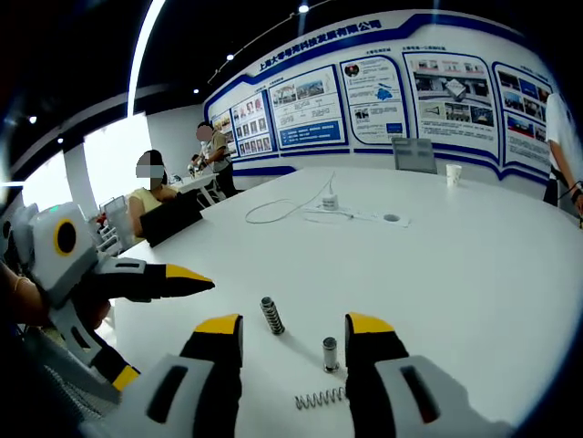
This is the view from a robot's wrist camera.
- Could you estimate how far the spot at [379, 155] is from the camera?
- 76.2 in
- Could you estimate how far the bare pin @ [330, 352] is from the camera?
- 5.1 in
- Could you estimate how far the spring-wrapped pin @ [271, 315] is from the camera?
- 7.5 in
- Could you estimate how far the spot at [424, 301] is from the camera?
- 7.8 in
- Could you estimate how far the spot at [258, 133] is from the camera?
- 119.5 in
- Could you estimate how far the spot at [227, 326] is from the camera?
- 3.4 in
